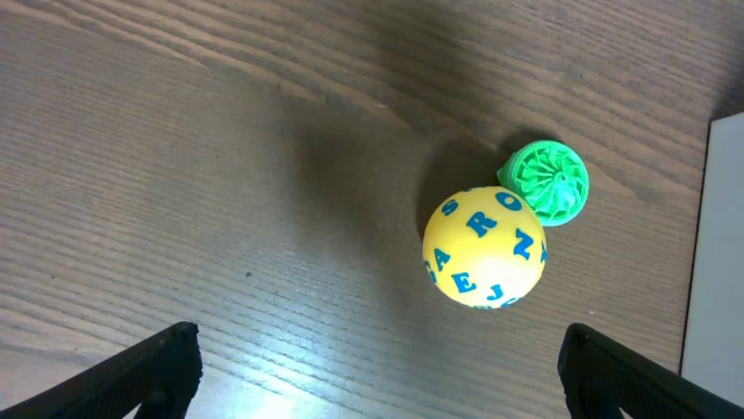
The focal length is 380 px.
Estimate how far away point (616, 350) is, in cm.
7.6
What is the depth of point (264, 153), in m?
0.236
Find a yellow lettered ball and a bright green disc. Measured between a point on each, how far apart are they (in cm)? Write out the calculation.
Yellow lettered ball: at (484, 234), depth ~ 18.1 cm
Bright green disc: at (543, 174), depth ~ 22.0 cm
Offset in the image plane ~ 5.6 cm
Depth offset = 22.0 - 18.1 = 3.9 cm
Total distance = sqrt(offset in the image plane**2 + depth offset**2) = sqrt(5.6**2 + 3.9**2) = 6.8 cm
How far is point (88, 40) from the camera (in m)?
0.232
